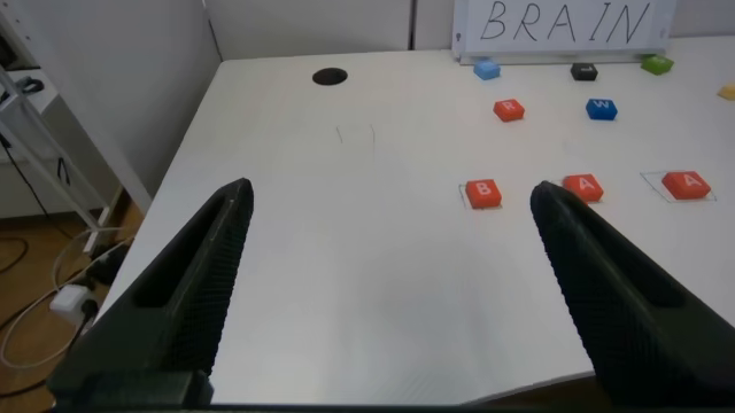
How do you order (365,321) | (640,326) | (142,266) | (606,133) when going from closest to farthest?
1. (640,326)
2. (365,321)
3. (142,266)
4. (606,133)

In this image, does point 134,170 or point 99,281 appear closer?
point 134,170

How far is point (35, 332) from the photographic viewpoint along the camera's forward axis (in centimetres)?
109.2

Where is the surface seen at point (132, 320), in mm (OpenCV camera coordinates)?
(-45, 23, 72)

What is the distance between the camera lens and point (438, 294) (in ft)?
1.103

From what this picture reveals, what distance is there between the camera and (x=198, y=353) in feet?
0.268

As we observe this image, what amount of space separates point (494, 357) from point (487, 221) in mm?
145

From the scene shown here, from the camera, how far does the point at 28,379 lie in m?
1.000

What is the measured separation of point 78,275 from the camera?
1.179 meters

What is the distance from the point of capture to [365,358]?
298 mm

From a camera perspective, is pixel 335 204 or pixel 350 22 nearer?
pixel 335 204

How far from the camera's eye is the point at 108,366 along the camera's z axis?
0.063 m

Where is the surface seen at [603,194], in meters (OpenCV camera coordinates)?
(0.264, -0.012, 0.399)

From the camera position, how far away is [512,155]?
0.465 meters

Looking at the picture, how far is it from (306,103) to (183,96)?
220 mm

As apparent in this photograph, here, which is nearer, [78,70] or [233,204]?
[233,204]

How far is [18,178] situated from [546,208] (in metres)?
1.586

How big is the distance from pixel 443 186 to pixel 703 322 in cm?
36.3

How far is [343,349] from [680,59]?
72.6cm

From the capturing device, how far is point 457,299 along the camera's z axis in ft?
1.088

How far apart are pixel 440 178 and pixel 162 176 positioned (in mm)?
413

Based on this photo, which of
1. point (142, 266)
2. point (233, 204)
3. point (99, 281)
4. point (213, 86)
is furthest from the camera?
point (99, 281)

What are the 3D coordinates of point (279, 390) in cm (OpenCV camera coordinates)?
(-6.2, 14.3, 28.4)
